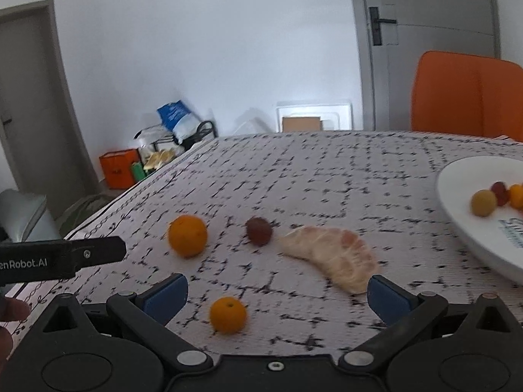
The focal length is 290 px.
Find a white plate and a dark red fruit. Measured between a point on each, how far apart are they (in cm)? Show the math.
White plate: pixel (470, 239), depth ≈ 16.3 cm
Dark red fruit: pixel (259, 230), depth ≈ 24.8 cm
Difference in the image plane ≈ 14.9 cm
Depth difference = 24.8 - 16.3 = 8.5 cm
Straight-line distance = √(difference in the image plane² + depth difference²) = √(14.9² + 8.5²) = 17.2 cm
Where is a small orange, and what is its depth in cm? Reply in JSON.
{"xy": [228, 315], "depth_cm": 17.0}
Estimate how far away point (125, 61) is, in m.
1.822
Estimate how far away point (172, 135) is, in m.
1.879
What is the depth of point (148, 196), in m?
0.378
